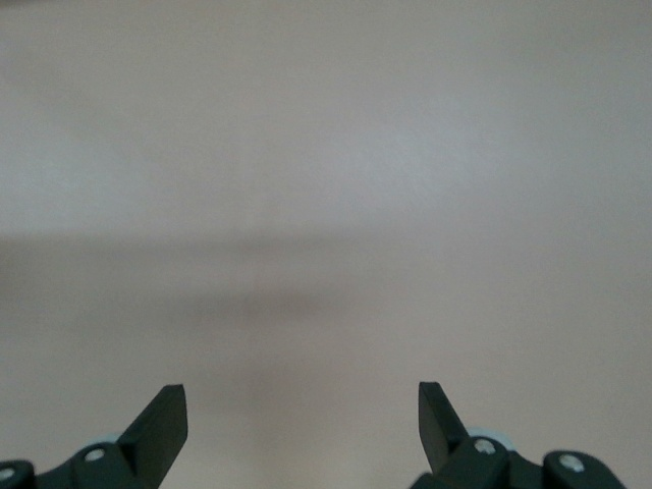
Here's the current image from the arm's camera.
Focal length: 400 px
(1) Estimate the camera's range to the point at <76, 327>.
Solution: ~65.6 cm
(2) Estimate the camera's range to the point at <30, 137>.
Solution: ~61.9 cm
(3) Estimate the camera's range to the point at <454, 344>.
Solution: ~62.6 cm
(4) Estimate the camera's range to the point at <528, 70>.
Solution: ~56.9 cm
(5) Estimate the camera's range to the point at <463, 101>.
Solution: ~58.0 cm
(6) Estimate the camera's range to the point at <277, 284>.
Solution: ~63.0 cm
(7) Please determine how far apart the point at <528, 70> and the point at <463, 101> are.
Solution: ~10.1 cm
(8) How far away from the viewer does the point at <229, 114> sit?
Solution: ~59.9 cm
